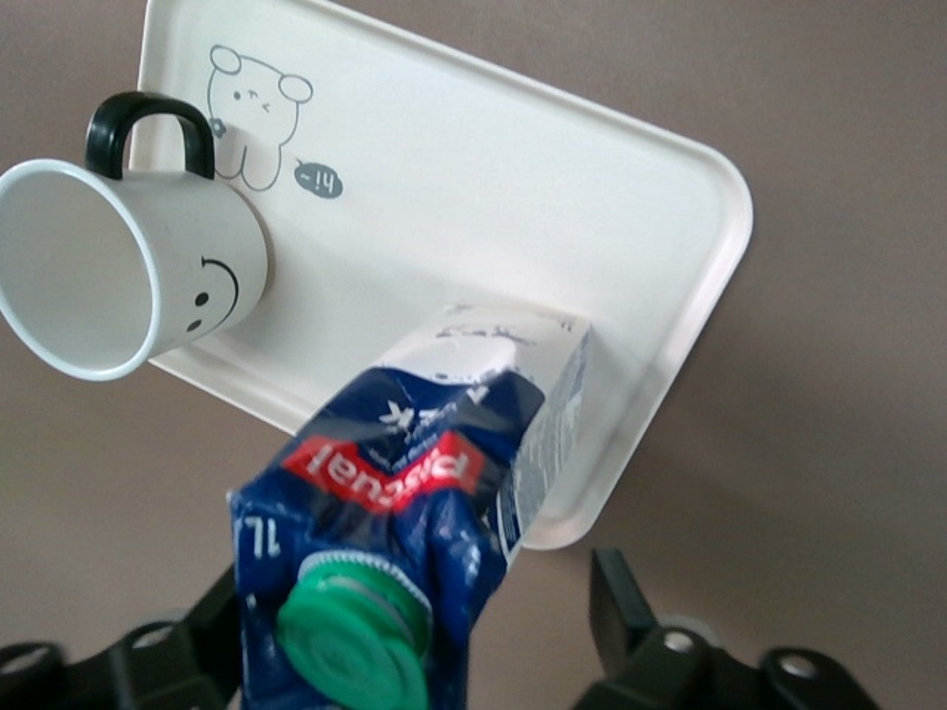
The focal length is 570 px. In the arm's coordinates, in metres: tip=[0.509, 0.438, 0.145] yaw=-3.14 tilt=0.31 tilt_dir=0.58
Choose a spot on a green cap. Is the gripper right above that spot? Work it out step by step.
Green cap: at (352, 621)
Going straight down, the gripper lands at: (527, 393)
Error right in the image ≈ 0.000 m
Error up in the image ≈ 0.024 m (measured in the arm's xy plane; from this camera angle, the point appears below the landing spot)
Image right, in the arm's axes = (cos(yaw), sin(yaw)) = (cos(-3.14), sin(-3.14)) = (-1.000, -0.002)
Image up, in the arm's axes = (-sin(yaw), cos(yaw)) = (0.002, -1.000)
Move = error right × image right + error up × image up = 0.000 × (-1.000, -0.002) + 0.024 × (0.002, -1.000) = (0.000, -0.024) m
Target = tip + move = (0.509, 0.438) + (0.000, -0.024) = (0.509, 0.414) m
Length of the move = √(0.000² + (-0.024)²) = 0.024 m
Lined up (within 0.02 m)? 0.024 ≥ 0.02, so no
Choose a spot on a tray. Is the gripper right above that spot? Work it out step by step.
Tray: at (419, 178)
Going straight down, the gripper lands at: (527, 393)
Error right in the image ≈ -0.056 m
Error up in the image ≈ 0.109 m
Image right, in the arm's axes = (cos(yaw), sin(yaw)) = (cos(-3.14), sin(-3.14)) = (-1.000, -0.002)
Image up, in the arm's axes = (-sin(yaw), cos(yaw)) = (0.002, -1.000)
Move = error right × image right + error up × image up = -0.056 × (-1.000, -0.002) + 0.109 × (0.002, -1.000) = (0.056, -0.109) m
Target = tip + move = (0.509, 0.438) + (0.056, -0.109) = (0.565, 0.329) m
Length of the move = √(0.056² + (-0.109)²) = 0.123 m
Lined up (within 0.02 m)? 0.123 ≥ 0.02, so no
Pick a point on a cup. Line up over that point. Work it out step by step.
Cup: at (123, 266)
Going straight down, the gripper lands at: (527, 393)
Error right in the image ≈ -0.212 m
Error up in the image ≈ 0.066 m
Image right, in the arm's axes = (cos(yaw), sin(yaw)) = (cos(-3.14), sin(-3.14)) = (-1.000, -0.002)
Image up, in the arm's axes = (-sin(yaw), cos(yaw)) = (0.002, -1.000)
Move = error right × image right + error up × image up = -0.212 × (-1.000, -0.002) + 0.066 × (0.002, -1.000) = (0.212, -0.066) m
Target = tip + move = (0.509, 0.438) + (0.212, -0.066) = (0.721, 0.372) m
Length of the move = √(0.212² + (-0.066)²) = 0.222 m
Already lined up (within 0.02 m)? 0.222 ≥ 0.02, so no
